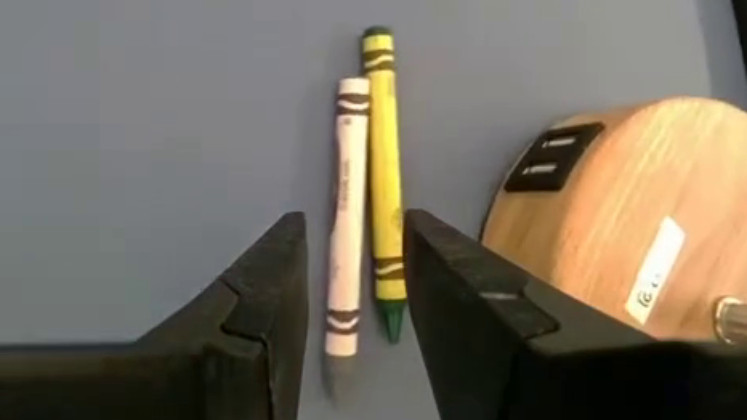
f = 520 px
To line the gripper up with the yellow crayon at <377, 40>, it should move 0.4 inches right and 1.3 inches up.
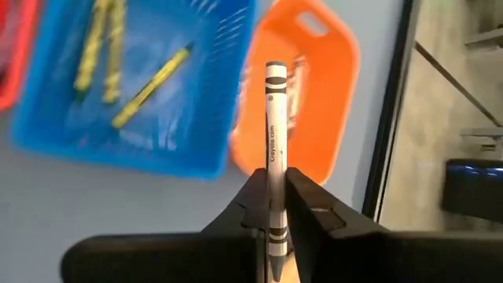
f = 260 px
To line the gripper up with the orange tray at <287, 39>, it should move 1.0 inches right and 2.4 inches up.
